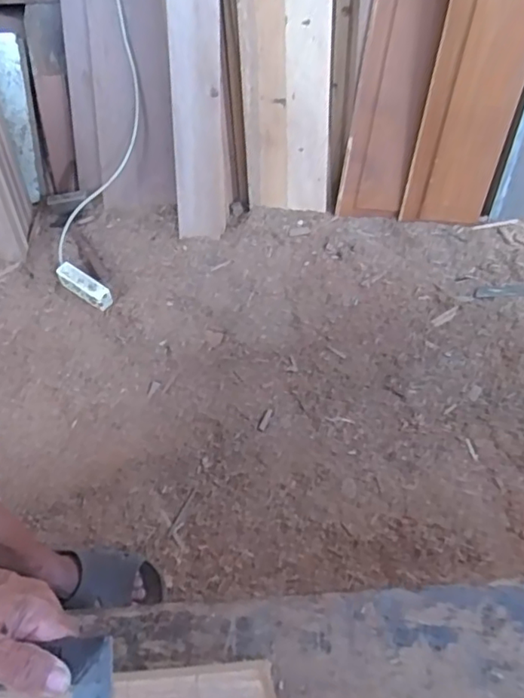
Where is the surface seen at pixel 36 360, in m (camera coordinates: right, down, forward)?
(-0.521, 0.027, 1.295)

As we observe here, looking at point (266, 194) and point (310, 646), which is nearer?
point (310, 646)

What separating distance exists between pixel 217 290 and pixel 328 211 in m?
0.37

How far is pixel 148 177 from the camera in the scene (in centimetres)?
140.3

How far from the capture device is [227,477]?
3.947ft

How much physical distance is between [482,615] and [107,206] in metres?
1.29

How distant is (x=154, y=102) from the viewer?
1.30m

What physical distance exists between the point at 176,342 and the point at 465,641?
91.7cm

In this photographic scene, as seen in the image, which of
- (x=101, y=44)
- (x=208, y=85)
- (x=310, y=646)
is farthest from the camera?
(x=101, y=44)

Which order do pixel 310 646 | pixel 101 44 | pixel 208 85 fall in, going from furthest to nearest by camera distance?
pixel 101 44 → pixel 208 85 → pixel 310 646

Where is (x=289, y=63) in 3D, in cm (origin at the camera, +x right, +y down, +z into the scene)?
(6.1, -62.9, 121.4)

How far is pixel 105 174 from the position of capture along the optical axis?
144.5 cm

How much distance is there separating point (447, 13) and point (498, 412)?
840mm

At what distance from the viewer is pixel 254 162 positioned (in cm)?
137.7

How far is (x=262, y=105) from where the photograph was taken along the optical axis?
4.115ft

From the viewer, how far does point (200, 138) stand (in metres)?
1.25

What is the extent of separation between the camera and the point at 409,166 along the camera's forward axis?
1391mm

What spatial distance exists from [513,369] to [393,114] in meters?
0.63

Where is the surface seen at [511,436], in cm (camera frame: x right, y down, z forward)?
(51.0, 17.4, 127.8)

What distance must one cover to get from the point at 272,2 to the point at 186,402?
33.49 inches

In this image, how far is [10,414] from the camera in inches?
49.30

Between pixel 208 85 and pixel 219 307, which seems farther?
pixel 219 307

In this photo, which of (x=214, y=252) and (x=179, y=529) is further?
(x=214, y=252)
